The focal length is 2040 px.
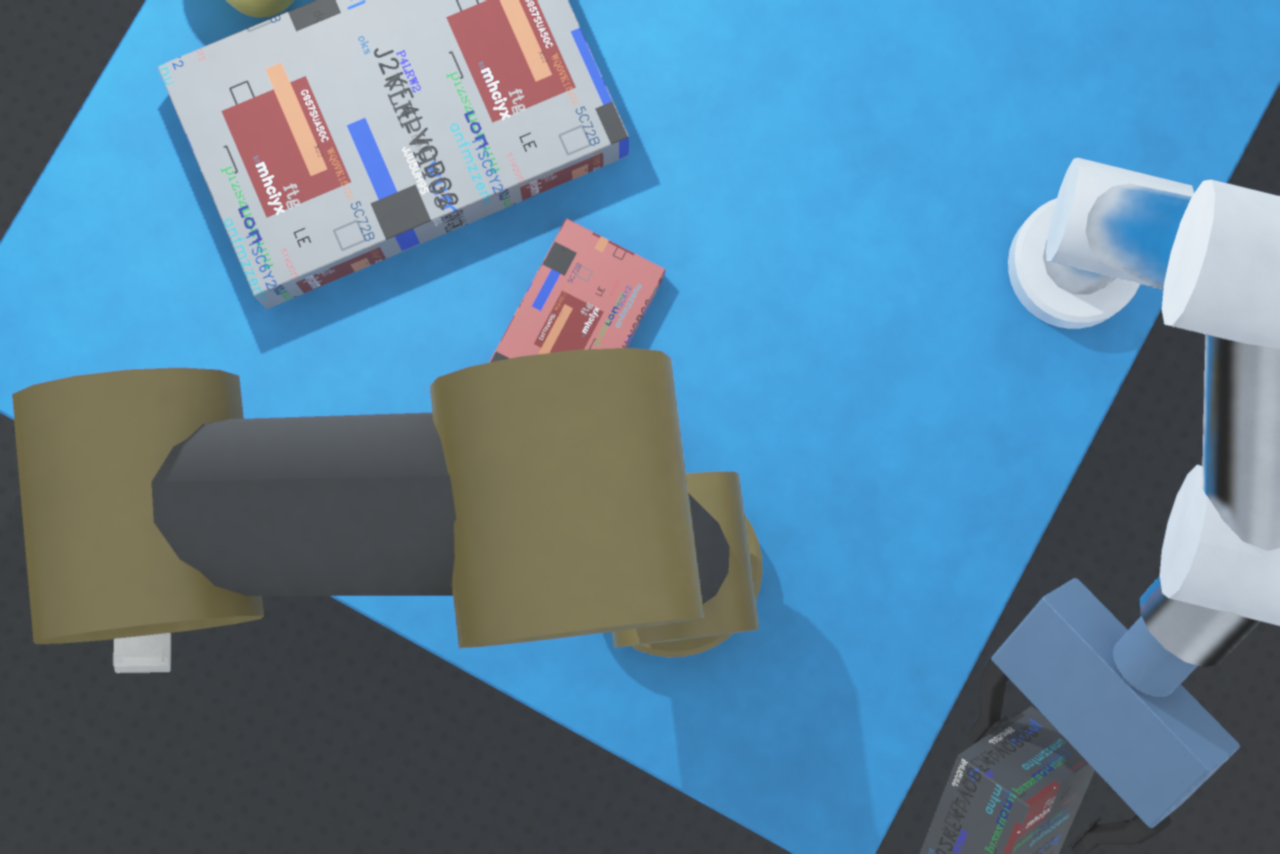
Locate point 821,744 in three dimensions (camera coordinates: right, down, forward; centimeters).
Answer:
(13.8, 24.1, 154.8)

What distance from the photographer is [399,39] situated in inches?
61.03

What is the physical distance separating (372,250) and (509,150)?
0.128 meters

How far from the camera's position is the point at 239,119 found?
5.056 feet

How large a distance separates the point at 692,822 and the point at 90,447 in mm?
1437

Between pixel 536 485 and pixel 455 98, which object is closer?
pixel 536 485

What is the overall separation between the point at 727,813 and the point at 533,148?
20.60 inches

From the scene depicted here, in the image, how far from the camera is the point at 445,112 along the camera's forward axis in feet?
5.065

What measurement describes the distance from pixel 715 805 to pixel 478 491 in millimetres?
778

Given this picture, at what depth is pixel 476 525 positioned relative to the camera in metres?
0.820

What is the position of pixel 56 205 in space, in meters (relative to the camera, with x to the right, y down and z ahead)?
(-0.455, -0.173, 1.590)

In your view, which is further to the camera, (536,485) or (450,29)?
(450,29)

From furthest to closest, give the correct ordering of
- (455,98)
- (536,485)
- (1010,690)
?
(1010,690), (455,98), (536,485)

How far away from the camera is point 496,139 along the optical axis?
154.2 cm

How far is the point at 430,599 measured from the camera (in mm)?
1557

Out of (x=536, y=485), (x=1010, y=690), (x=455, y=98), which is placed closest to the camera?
(x=536, y=485)

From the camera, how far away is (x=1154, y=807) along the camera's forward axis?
3.927 feet

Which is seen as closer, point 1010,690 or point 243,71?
point 243,71

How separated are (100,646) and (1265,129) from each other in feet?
4.690

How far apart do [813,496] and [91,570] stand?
0.788 meters

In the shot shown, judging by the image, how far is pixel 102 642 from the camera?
223.7 centimetres

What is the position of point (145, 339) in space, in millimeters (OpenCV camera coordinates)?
(-383, -68, 1579)

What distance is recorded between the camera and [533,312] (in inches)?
61.41
